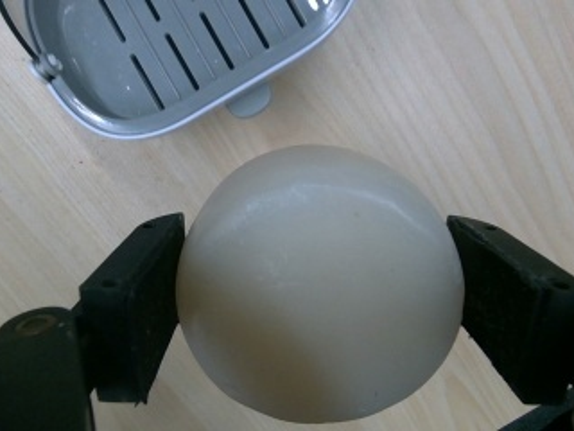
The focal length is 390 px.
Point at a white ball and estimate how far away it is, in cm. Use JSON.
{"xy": [320, 284], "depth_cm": 7.5}
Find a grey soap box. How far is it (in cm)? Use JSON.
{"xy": [140, 61], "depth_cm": 16.5}
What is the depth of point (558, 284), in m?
0.068
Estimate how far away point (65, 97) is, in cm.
15.2
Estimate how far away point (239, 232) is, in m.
0.074
